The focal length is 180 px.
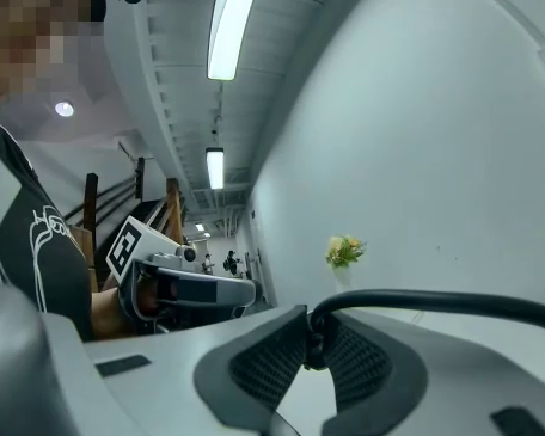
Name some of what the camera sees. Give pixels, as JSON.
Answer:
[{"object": "cord", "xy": [455, 301]}, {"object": "black plug", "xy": [310, 347]}]

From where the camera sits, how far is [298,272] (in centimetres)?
162.8

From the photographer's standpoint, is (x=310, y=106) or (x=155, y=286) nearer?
(x=155, y=286)

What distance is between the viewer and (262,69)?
136.7 cm

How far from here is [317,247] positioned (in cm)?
122.8

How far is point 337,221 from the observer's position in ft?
3.14

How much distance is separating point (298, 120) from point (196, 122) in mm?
1278

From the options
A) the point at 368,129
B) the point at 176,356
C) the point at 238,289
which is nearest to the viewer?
the point at 176,356

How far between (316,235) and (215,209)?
331.1cm

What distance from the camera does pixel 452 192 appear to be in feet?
1.19

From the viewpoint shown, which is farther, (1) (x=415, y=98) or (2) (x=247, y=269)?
(2) (x=247, y=269)

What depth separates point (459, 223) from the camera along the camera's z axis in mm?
348

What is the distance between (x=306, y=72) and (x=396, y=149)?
100.7 cm

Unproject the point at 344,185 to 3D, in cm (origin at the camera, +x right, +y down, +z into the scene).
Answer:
(36.6, -16.8, 86.3)

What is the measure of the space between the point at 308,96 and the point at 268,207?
1.48 meters

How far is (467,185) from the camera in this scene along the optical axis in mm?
314

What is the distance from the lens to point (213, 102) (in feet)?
5.51

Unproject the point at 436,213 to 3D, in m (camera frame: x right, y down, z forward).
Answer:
(0.509, -0.016, 0.419)
